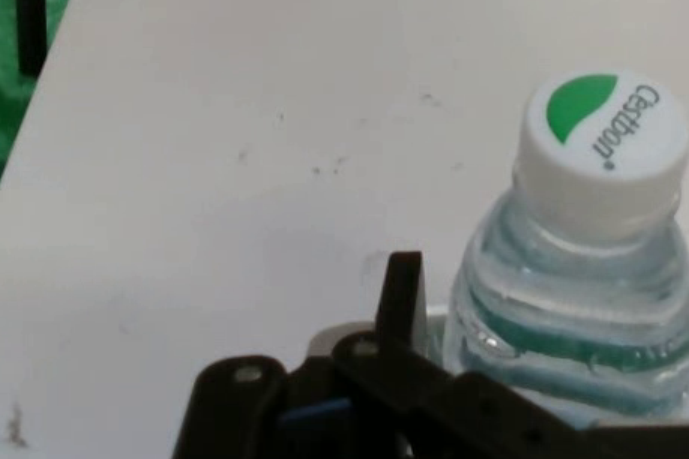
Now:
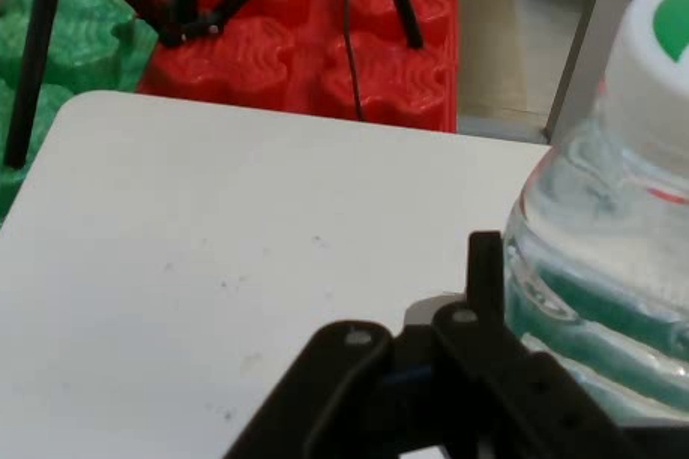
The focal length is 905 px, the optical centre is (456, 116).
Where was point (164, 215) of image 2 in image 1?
[223, 96]
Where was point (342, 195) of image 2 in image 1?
[449, 41]
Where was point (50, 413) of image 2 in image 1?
[110, 371]
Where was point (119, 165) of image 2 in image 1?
[156, 45]
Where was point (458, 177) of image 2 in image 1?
out of view
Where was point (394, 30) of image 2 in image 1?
out of view
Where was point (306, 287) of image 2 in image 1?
[426, 159]
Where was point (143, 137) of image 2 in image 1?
[181, 7]
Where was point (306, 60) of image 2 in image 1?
out of view
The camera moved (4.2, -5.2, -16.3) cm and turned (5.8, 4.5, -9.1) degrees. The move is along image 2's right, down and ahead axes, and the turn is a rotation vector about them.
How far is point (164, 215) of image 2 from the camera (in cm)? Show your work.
Match in image 1: (223, 96)
Lens distortion: small
Corrected for the turn = (223, 96) rotated by (-5.8, -4.5, 9.1) degrees = (144, 145)
Disparity in y = 145 − 215 = -70 px
Pixels from centre = 145 − 116 = 29 px
Depth = (focal length × move down − pixels from centre × move ahead) / disparity = (905 × (-5.2) − 29 × (-16.3)) / (-70) = (-4706 − (-472.7)) / (-70) = -4233.3 / (-70) = 60.5 cm
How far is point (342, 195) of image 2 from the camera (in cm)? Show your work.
Match in image 1: (449, 41)
Lens distortion: small
Corrected for the turn = (449, 41) rotated by (-5.8, -4.5, 9.1) degrees = (383, 127)
Disparity in y = 127 − 195 = -68 px
Pixels from centre = 127 − 116 = 11 px
Depth = (focal length × move down − pixels from centre × move ahead) / disparity = (905 × (-5.2) − 11 × (-16.3)) / (-68) = (-4706 − (-179.3)) / (-68) = -4526.7 / (-68) = 66.6 cm
